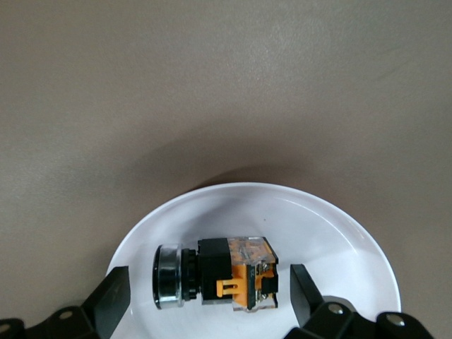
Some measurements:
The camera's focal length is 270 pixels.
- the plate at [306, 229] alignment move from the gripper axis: right: 0.062 metres and up: 0.020 metres
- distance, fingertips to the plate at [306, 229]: 0.066 metres
